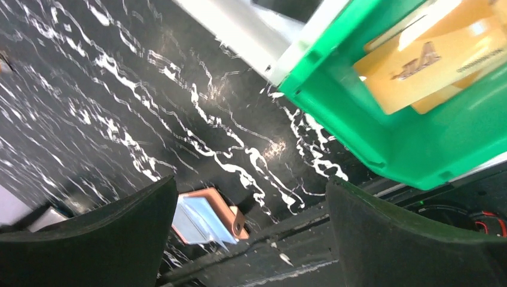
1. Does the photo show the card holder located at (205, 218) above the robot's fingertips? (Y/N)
N.
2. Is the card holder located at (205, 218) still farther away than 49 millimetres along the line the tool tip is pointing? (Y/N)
Y.
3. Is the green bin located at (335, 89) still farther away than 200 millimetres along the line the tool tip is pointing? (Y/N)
N.
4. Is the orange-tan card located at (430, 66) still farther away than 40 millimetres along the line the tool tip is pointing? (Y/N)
Y.
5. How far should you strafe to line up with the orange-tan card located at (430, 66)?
Approximately 5.2 inches to the right.
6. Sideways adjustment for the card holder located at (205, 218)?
2.9 inches to the left, approximately.
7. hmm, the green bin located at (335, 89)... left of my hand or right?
Right, no doubt.
